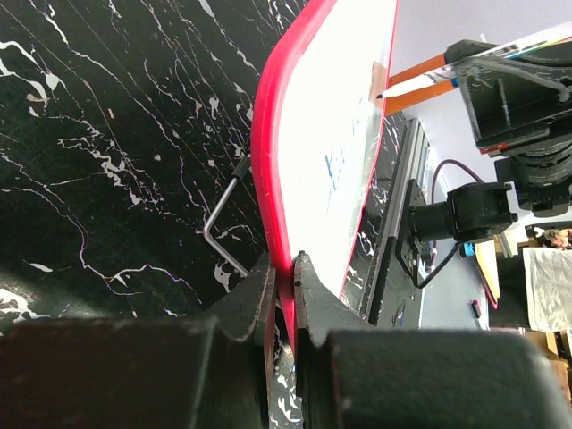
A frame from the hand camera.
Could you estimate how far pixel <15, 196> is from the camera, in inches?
6.9 inches
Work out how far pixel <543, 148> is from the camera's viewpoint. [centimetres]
29.3 centimetres
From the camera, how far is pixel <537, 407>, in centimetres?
3.0 centimetres
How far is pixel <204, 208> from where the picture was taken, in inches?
10.6 inches
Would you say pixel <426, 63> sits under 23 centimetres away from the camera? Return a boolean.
False
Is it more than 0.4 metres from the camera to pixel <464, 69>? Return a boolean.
False
